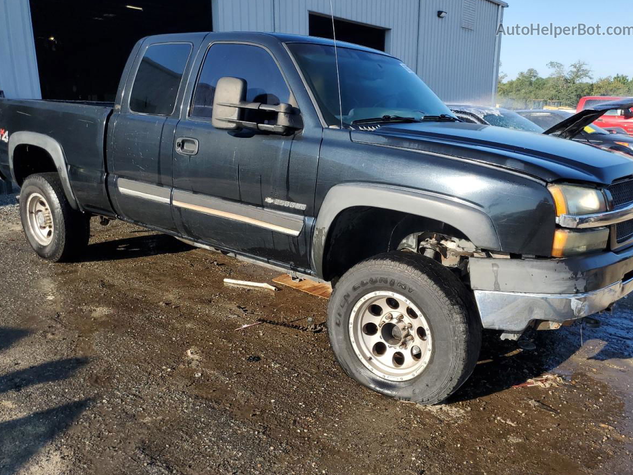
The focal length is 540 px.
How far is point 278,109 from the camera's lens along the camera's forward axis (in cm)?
320

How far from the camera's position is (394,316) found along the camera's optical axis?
3031 millimetres

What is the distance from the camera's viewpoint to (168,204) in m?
4.07

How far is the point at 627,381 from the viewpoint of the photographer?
3354 millimetres

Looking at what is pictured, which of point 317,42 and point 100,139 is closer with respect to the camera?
point 317,42

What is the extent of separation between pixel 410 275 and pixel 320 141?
0.97m

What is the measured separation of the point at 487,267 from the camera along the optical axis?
8.76ft

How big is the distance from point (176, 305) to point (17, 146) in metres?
2.46

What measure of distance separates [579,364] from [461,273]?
1.18m

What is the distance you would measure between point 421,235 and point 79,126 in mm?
3094

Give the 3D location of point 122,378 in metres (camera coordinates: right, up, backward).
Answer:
(-1.16, -0.84, -3.22)

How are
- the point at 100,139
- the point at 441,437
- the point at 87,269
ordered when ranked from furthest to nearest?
the point at 87,269 > the point at 100,139 > the point at 441,437

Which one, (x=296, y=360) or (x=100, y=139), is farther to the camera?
(x=100, y=139)

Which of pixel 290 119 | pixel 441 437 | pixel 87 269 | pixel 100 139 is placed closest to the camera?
pixel 441 437

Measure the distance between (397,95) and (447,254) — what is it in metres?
1.32

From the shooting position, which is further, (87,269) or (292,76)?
(87,269)

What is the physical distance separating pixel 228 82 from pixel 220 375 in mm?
1777

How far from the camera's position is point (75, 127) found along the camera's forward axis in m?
4.64

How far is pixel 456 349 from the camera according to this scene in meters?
2.74

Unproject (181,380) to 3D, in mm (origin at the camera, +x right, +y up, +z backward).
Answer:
(-807, -854, -3208)

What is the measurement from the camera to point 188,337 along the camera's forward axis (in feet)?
12.5

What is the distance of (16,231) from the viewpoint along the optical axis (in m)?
6.71

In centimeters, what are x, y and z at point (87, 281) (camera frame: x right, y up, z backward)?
(-208, -40, -492)
